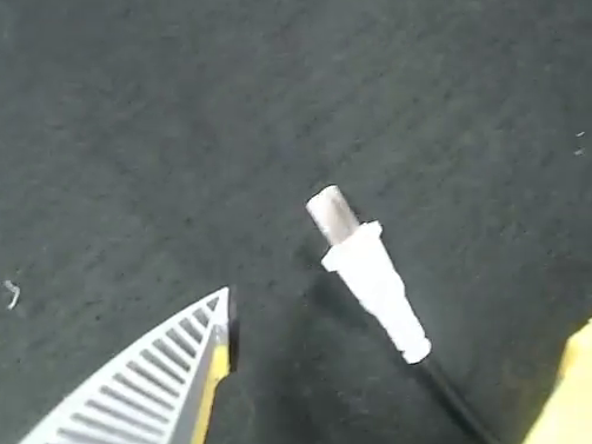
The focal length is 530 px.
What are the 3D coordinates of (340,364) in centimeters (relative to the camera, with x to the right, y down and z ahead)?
(1.3, 4.0, 15.3)

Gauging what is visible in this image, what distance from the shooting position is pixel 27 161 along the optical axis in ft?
0.502

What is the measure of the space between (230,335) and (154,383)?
2.4cm

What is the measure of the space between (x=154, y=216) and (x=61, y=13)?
0.238 ft

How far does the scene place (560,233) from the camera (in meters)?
0.163

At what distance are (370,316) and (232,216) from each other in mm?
49

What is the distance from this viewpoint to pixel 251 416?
0.149 metres

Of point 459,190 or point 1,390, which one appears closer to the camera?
point 1,390

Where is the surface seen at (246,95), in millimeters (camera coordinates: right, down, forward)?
(-15, -39, 163)

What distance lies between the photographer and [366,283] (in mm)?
148

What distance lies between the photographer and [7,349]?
143 millimetres

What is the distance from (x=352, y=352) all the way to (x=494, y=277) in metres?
0.047

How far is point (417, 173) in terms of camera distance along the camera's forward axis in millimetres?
163

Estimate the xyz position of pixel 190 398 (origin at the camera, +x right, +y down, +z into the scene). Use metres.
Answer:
(-0.019, 0.031, 0.095)

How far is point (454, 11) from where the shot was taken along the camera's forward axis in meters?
0.171

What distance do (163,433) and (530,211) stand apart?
12.5 centimetres

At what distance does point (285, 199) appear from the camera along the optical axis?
15.9cm

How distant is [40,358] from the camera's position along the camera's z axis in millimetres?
143

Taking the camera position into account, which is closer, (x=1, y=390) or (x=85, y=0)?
(x=1, y=390)

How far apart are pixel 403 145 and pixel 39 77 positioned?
0.112 m
